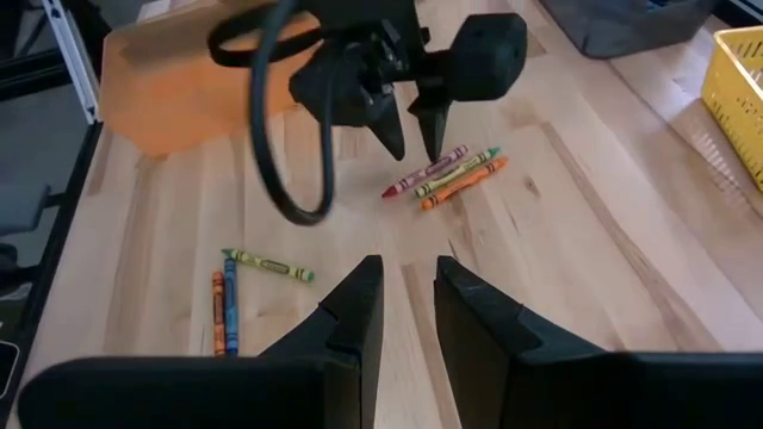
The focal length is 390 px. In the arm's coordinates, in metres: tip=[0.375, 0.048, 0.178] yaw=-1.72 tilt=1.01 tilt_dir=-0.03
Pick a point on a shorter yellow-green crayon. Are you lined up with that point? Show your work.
Shorter yellow-green crayon: at (303, 274)
Going straight down, the gripper lands at: (450, 405)
Error right in the image ≈ -0.107 m
Error up in the image ≈ 0.099 m
Image right, in the arm's axes = (cos(yaw), sin(yaw)) = (cos(-1.72), sin(-1.72)) = (-0.149, -0.989)
Image up, in the arm's axes = (-sin(yaw), cos(yaw)) = (0.989, -0.149)
Move = error right × image right + error up × image up = -0.107 × (-0.149, -0.989) + 0.099 × (0.989, -0.149) = (0.114, 0.091) m
Goal = tip + move = (0.375, 0.048) + (0.114, 0.091) = (0.489, 0.139) m
Distance to move = √(0.114² + 0.091²) = 0.146 m
Lined up (within 0.02 m)? 0.146 ≥ 0.02, so no
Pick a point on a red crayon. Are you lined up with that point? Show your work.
Red crayon: at (420, 174)
Going straight down, the gripper lands at: (450, 405)
Error right in the image ≈ -0.006 m
Error up in the image ≈ 0.191 m
Image right, in the arm's axes = (cos(yaw), sin(yaw)) = (cos(-1.72), sin(-1.72)) = (-0.149, -0.989)
Image up, in the arm's axes = (-sin(yaw), cos(yaw)) = (0.989, -0.149)
Move = error right × image right + error up × image up = -0.006 × (-0.149, -0.989) + 0.191 × (0.989, -0.149) = (0.190, -0.023) m
Goal = tip + move = (0.375, 0.048) + (0.190, -0.023) = (0.565, 0.025) m
Distance to move = √(0.190² + (-0.023)²) = 0.191 m
Lined up (within 0.02 m)? 0.191 ≥ 0.02, so no
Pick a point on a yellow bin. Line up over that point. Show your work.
Yellow bin: at (732, 93)
Going straight down, the gripper lands at: (450, 405)
Error right in the image ≈ 0.254 m
Error up in the image ≈ 0.215 m
Image right, in the arm's axes = (cos(yaw), sin(yaw)) = (cos(-1.72), sin(-1.72)) = (-0.149, -0.989)
Image up, in the arm's axes = (-sin(yaw), cos(yaw)) = (0.989, -0.149)
Move = error right × image right + error up × image up = 0.254 × (-0.149, -0.989) + 0.215 × (0.989, -0.149) = (0.175, -0.283) m
Goal = tip + move = (0.375, 0.048) + (0.175, -0.283) = (0.550, -0.235) m
Distance to move = √(0.175² + (-0.283)²) = 0.333 m
Lined up already (within 0.02 m)? 0.333 ≥ 0.02, so no
